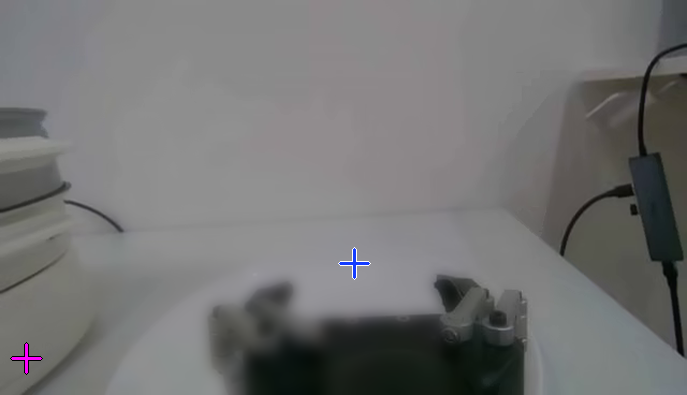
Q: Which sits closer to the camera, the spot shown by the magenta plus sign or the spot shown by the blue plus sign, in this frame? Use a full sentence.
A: Comparing the spot shown by the magenta plus sign with the spot shown by the blue plus sign, the nearer to the camera is the spot shown by the magenta plus sign.
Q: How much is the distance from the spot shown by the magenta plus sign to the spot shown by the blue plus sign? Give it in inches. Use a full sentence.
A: A straight line from the spot shown by the magenta plus sign to the spot shown by the blue plus sign would be 12.5 inches long.
